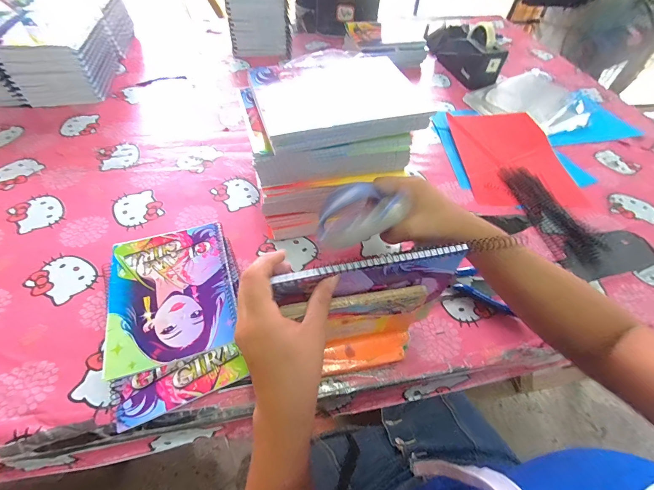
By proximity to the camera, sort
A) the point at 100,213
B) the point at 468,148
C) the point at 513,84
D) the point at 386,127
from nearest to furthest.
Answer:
1. the point at 386,127
2. the point at 100,213
3. the point at 468,148
4. the point at 513,84

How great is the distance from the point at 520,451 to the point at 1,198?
161.7cm

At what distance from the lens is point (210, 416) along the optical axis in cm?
33.3

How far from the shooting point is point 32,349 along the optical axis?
36.2cm

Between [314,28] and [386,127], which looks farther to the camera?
[314,28]

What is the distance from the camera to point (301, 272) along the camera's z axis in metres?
0.271

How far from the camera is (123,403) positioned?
1.051 ft

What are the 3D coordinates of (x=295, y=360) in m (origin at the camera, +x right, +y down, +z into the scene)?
(-0.023, 0.086, 0.225)

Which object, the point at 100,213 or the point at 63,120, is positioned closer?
the point at 100,213

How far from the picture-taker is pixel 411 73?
0.884 meters

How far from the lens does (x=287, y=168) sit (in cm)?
37.4

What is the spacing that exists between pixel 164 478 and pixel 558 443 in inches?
53.75

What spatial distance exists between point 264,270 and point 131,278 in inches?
10.53

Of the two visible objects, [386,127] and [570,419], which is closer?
[386,127]

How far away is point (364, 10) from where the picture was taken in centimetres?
97.2

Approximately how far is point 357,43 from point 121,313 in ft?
2.811

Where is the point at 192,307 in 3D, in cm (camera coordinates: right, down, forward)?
(-17.1, 8.0, 38.6)

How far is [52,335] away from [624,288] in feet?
2.594

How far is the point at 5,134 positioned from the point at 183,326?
630mm

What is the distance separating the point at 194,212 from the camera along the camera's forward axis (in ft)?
1.691

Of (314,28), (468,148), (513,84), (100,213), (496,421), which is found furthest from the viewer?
(496,421)

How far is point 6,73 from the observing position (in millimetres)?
631

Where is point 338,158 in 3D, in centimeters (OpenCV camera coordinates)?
(1.4, -10.7, 37.6)
